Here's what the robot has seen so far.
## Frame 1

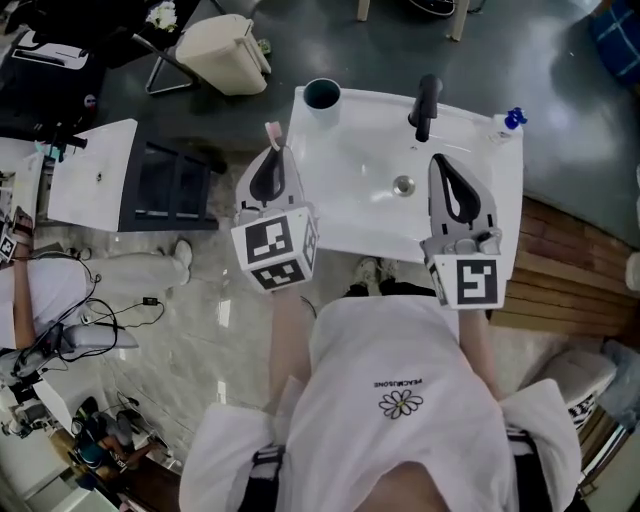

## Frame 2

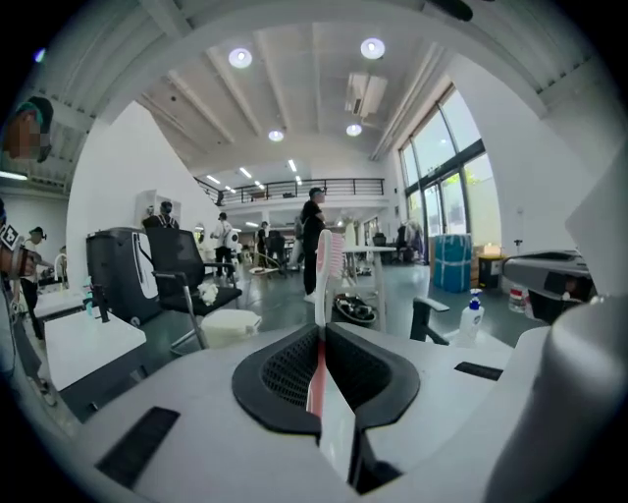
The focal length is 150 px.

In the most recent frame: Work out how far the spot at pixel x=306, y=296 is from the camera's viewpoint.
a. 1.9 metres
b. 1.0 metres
a
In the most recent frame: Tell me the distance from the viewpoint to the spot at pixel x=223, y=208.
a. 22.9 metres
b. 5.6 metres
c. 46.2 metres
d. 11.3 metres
b
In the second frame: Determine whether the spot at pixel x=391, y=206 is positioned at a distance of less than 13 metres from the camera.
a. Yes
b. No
a
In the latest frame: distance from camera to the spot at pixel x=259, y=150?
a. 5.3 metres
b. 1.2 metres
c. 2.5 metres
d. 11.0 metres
a
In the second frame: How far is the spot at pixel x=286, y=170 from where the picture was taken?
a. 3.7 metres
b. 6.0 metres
b
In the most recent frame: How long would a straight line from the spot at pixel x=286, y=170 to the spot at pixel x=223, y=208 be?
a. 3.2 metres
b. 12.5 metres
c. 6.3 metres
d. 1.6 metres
a
